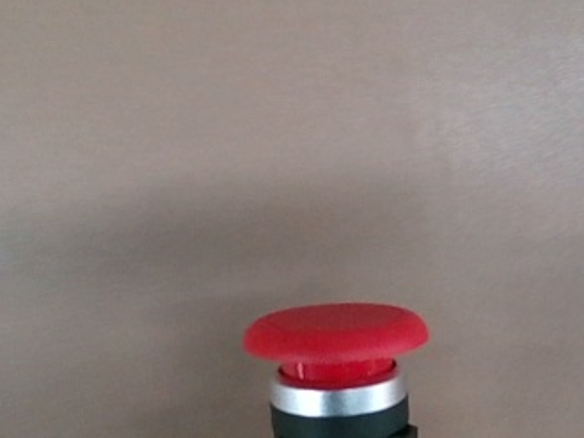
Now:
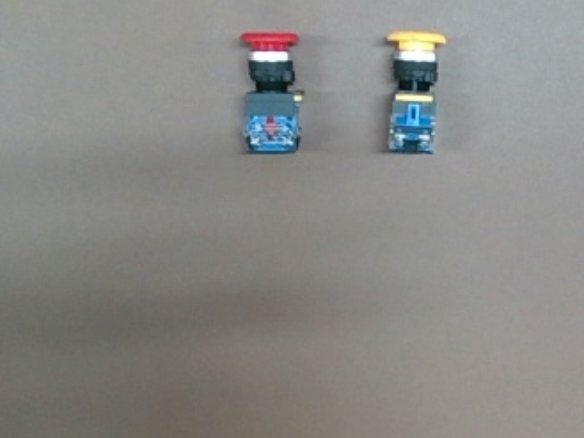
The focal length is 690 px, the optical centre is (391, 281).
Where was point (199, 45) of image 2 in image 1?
[421, 226]
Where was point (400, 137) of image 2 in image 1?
out of view
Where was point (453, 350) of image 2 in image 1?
out of view
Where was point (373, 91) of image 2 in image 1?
out of view
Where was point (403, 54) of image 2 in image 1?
out of view
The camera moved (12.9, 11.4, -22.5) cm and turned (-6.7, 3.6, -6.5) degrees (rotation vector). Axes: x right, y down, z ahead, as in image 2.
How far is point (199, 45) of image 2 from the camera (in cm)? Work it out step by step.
Same point in image 1: (421, 226)
Lens distortion: small
Without the rotation = (421, 226) rotated by (6.7, -3.6, 6.5) degrees = (389, 145)
Disparity in x = 389 − 199 = 190 px
Pixels from centre = 389 − 391 = -2 px
Depth = (focal length × move right − pixels from centre × move ahead) / disparity = (690 × 12.9 − (-2) × (-22.5)) / 190 = (8901 − 45) / 190 = 8856 / 190 = 46.6 cm
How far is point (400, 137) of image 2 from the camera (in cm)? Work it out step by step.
Same point in image 1: out of view, so can't triangulate
Estimated depth ≈ 45.6 cm
